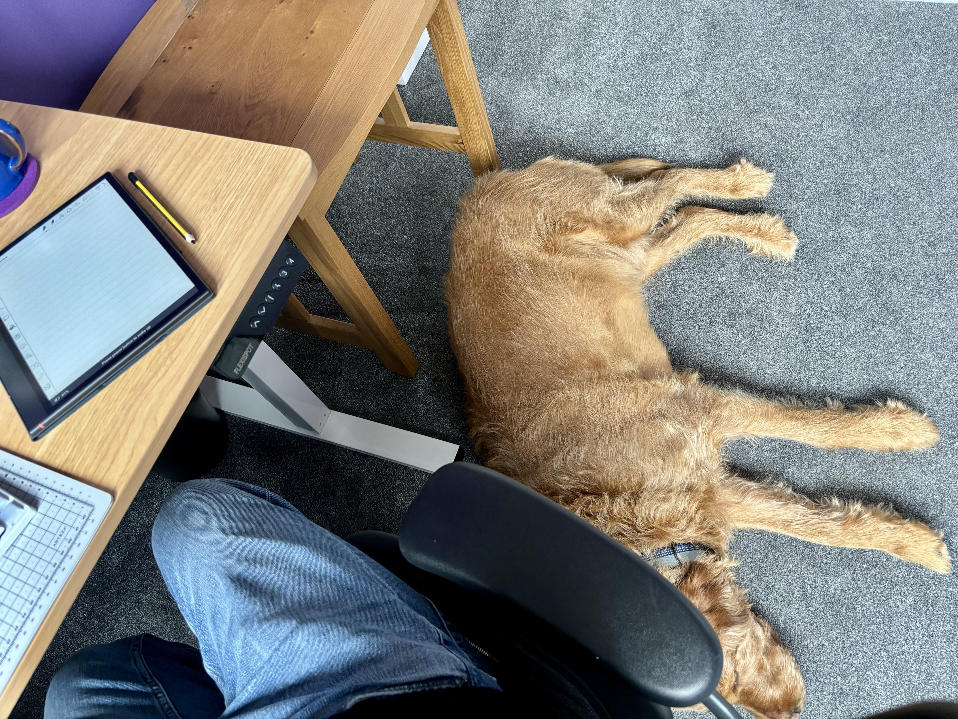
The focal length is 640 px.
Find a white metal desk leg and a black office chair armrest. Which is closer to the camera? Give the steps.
White metal desk leg: at (316, 417), depth ≈ 93.0 cm
Black office chair armrest: at (563, 580), depth ≈ 47.1 cm
Comparison: 47.1 < 93.0
Closer: black office chair armrest
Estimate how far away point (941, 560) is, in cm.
79.5
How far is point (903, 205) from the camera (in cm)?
94.3
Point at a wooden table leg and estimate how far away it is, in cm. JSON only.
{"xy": [353, 291], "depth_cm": 80.2}
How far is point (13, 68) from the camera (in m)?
0.769
